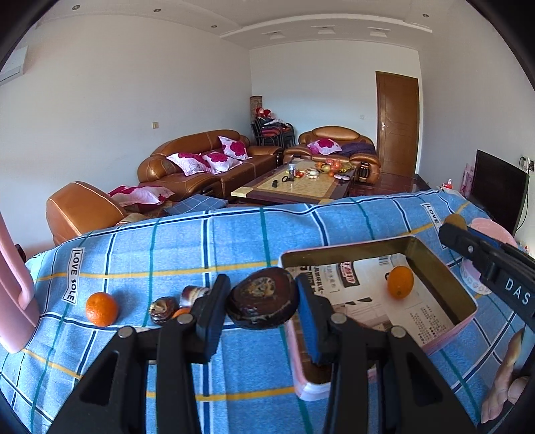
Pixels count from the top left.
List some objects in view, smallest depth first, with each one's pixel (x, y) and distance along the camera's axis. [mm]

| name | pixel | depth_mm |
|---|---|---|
| orange fruit | [102, 309] | 173 |
| orange fruit | [400, 279] | 189 |
| newspaper sheet | [357, 289] | 220 |
| pink floral pillow | [126, 196] | 1099 |
| blue plaid cloth | [196, 202] | 1358 |
| wooden coffee table | [269, 188] | 1497 |
| brown leather sofa | [155, 169] | 1989 |
| pink floral pillow | [191, 164] | 1992 |
| pink floral pillow | [219, 163] | 2298 |
| brown wooden door | [398, 95] | 2673 |
| brown leather sofa | [367, 166] | 2680 |
| pink floral pillow | [233, 149] | 2792 |
| pink floral pillow | [323, 146] | 3029 |

